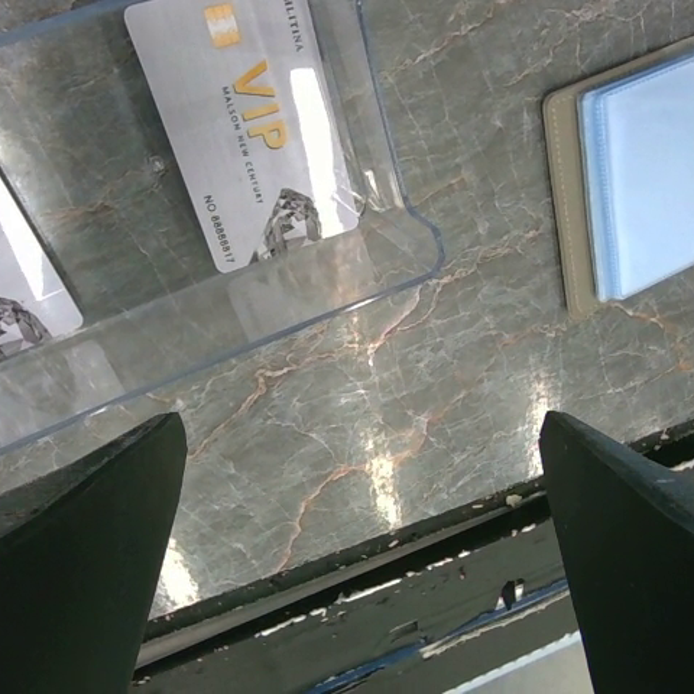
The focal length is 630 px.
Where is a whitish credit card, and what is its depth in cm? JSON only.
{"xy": [230, 58], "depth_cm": 19.2}
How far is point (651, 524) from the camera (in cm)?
9.2
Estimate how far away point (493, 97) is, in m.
0.239
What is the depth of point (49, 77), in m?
0.186
